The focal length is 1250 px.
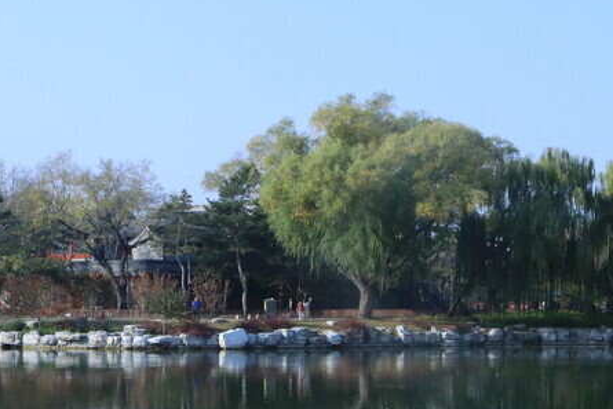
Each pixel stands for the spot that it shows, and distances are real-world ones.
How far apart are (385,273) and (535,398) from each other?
2114 cm

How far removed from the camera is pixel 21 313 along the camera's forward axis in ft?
169

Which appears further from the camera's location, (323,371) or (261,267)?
(261,267)

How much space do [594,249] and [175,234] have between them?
1831 cm

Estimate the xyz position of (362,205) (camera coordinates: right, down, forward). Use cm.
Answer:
(202, 6, 4481)

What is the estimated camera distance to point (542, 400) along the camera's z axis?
81.5 feet

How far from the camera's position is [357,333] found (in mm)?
44163

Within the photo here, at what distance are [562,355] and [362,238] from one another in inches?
348

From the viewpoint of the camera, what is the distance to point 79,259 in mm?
60904

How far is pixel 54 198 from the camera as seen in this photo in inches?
2129

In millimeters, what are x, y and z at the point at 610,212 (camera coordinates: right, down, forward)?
(11347, 311, 46526)

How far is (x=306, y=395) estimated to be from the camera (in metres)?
25.7

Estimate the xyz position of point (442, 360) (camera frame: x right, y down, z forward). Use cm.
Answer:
(418, 476, 3800)

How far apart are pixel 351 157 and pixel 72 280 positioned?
53.8 ft

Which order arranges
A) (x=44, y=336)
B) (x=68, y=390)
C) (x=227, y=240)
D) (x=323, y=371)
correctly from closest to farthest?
1. (x=68, y=390)
2. (x=323, y=371)
3. (x=44, y=336)
4. (x=227, y=240)

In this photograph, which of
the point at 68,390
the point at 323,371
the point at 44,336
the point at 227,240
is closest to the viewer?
the point at 68,390

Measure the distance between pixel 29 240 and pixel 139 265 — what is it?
5609 millimetres

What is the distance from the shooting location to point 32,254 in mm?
55410

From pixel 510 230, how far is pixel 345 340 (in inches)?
306

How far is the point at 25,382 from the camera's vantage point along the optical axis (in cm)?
2899

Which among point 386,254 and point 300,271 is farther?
point 300,271

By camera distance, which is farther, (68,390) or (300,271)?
(300,271)

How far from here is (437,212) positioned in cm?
4541
